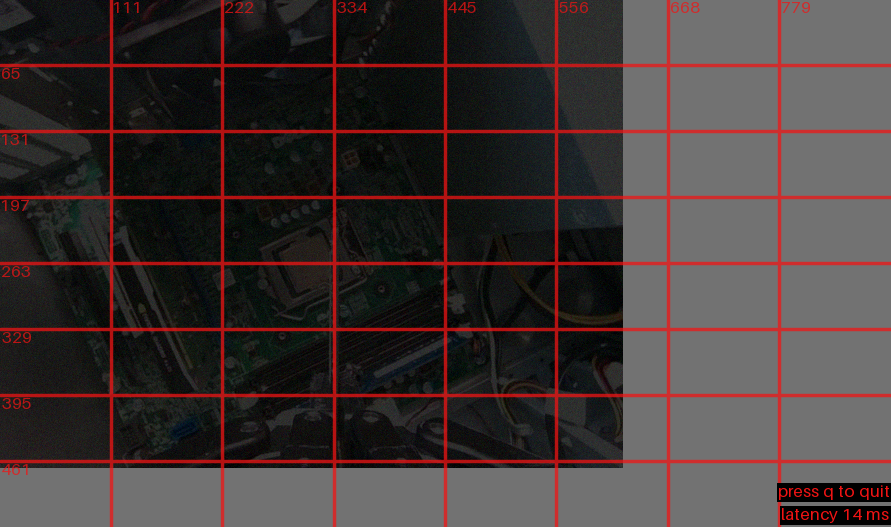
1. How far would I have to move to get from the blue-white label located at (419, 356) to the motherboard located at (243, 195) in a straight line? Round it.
Just about 6 inches.
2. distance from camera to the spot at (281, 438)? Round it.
Roughly 4 inches.
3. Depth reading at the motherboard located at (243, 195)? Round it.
Somewhere near 10 inches.
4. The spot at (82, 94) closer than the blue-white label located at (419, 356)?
yes
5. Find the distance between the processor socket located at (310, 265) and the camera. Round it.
The camera is 10 inches from the processor socket located at (310, 265).
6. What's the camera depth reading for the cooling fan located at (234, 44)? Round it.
The cooling fan located at (234, 44) sits about 6 inches away.
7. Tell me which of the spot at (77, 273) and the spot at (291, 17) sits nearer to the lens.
It looks like the spot at (291, 17) is nearer.
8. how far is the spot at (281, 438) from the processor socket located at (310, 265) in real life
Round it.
Straight line: 6 inches.
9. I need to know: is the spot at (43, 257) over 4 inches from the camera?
yes
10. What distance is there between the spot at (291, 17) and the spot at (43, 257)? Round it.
Roughly 9 inches.
